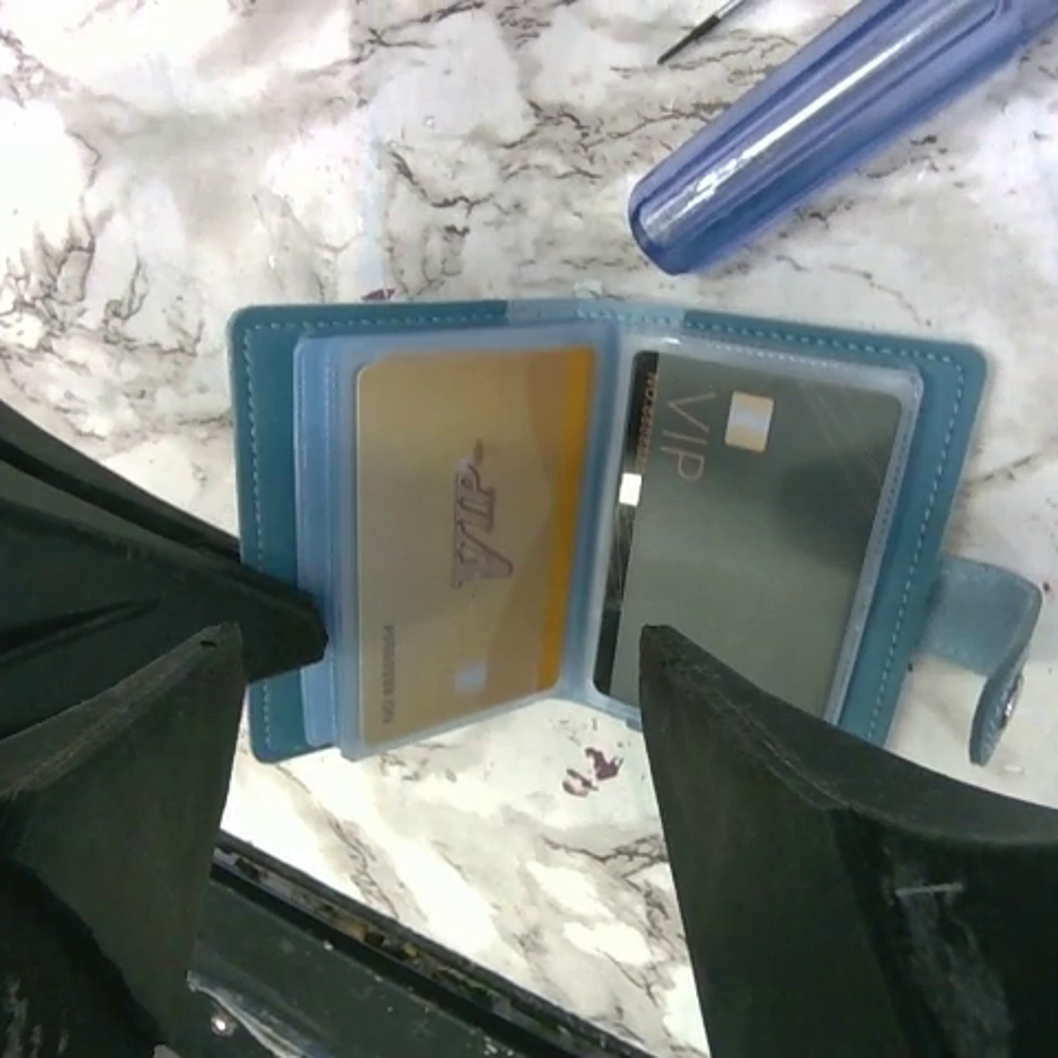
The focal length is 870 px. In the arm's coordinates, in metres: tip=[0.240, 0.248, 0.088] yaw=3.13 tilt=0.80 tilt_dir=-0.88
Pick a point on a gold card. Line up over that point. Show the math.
Gold card: pixel (468, 541)
Spot straight below the gripper: (610, 547)
Error right in the image: about -0.019 m
Error up in the image: about 0.007 m
Image right, in the arm's axes = (cos(yaw), sin(yaw)) = (cos(3.13), sin(3.13)) = (-1.000, 0.012)
Image up, in the arm's axes = (-sin(yaw), cos(yaw)) = (-0.012, -1.000)
Move = error right * image right + error up * image up = -0.019 * (-1.000, 0.012) + 0.007 * (-0.012, -1.000) = (0.019, -0.007) m
New position = tip + move = (0.240, 0.248) + (0.019, -0.007) = (0.259, 0.241) m
Length of the move = sqrt(0.019^2 + (-0.007)^2) = 0.02025 m
Lined up before the move (within 0.02 m)? 0.02025 >= 0.02, so no
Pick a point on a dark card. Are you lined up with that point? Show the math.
Dark card: pixel (763, 541)
Spot straight below the gripper: (610, 547)
Error right in the image: about 0.035 m
Error up in the image: about 0.006 m
Image right, in the arm's axes = (cos(yaw), sin(yaw)) = (cos(3.13), sin(3.13)) = (-1.000, 0.012)
Image up, in the arm's axes = (-sin(yaw), cos(yaw)) = (-0.012, -1.000)
Move = error right * image right + error up * image up = 0.035 * (-1.000, 0.012) + 0.006 * (-0.012, -1.000) = (-0.035, -0.006) m
New position = tip + move = (0.240, 0.248) + (-0.035, -0.006) = (0.205, 0.242) m
Length of the move = sqrt((-0.035)^2 + (-0.006)^2) = 0.036 m
Lined up (within 0.02 m)? 0.036 >= 0.02, so no
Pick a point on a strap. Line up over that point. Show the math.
Strap: pixel (997, 640)
Spot straight below the gripper: (610, 547)
Error right in the image: about 0.079 m
Error up in the image: about -0.009 m
Image right, in the arm's axes = (cos(yaw), sin(yaw)) = (cos(3.13), sin(3.13)) = (-1.000, 0.012)
Image up, in the arm's axes = (-sin(yaw), cos(yaw)) = (-0.012, -1.000)
Move = error right * image right + error up * image up = 0.079 * (-1.000, 0.012) + (-0.009) * (-0.012, -1.000) = (-0.079, 0.010) m
New position = tip + move = (0.240, 0.248) + (-0.079, 0.010) = (0.161, 0.258) m
Length of the move = sqrt((-0.079)^2 + 0.010^2) = 0.080 m
Lined up before the move (within 0.02 m)? 0.080 >= 0.02, so no
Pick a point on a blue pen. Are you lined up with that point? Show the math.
Blue pen: pixel (840, 109)
Spot straight below the gripper: (610, 547)
Error right in the image: about 0.046 m
Error up in the image: about 0.088 m
Image right, in the arm's axes = (cos(yaw), sin(yaw)) = (cos(3.13), sin(3.13)) = (-1.000, 0.012)
Image up, in the arm's axes = (-sin(yaw), cos(yaw)) = (-0.012, -1.000)
Move = error right * image right + error up * image up = 0.046 * (-1.000, 0.012) + 0.088 * (-0.012, -1.000) = (-0.047, -0.087) m
New position = tip + move = (0.240, 0.248) + (-0.047, -0.087) = (0.193, 0.161) m
Length of the move = sqrt((-0.047)^2 + (-0.087)^2) = 0.099 m
Lined up (within 0.02 m)? 0.099 >= 0.02, so no
